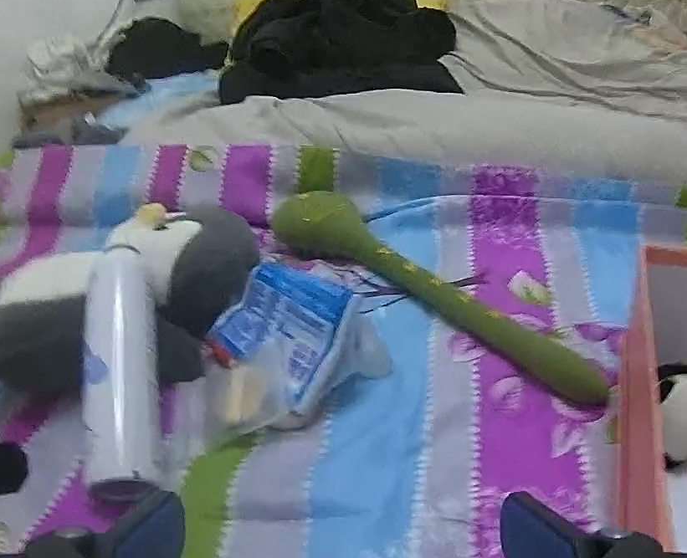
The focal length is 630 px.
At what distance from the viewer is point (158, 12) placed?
6.699 feet

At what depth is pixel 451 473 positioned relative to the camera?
0.41m

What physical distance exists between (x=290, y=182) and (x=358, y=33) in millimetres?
454

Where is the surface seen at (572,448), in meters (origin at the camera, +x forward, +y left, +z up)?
(0.419, -0.168, -0.120)

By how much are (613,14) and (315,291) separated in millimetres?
1062

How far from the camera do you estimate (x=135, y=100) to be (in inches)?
63.19

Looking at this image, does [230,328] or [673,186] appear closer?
[230,328]

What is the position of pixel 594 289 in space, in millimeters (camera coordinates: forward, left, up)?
(587, -250, -5)

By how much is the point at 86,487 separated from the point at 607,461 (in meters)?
0.37

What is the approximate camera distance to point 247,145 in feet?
2.63

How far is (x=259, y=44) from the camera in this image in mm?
1121

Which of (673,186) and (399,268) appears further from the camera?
(673,186)

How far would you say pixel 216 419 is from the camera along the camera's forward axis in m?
0.49

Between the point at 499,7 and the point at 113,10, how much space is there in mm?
1542

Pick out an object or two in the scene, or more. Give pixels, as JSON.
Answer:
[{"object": "box", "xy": [639, 422]}]

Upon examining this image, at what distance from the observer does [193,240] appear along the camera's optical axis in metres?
0.56

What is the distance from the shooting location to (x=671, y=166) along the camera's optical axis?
27.32 inches

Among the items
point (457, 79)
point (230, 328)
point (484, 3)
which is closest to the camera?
point (230, 328)
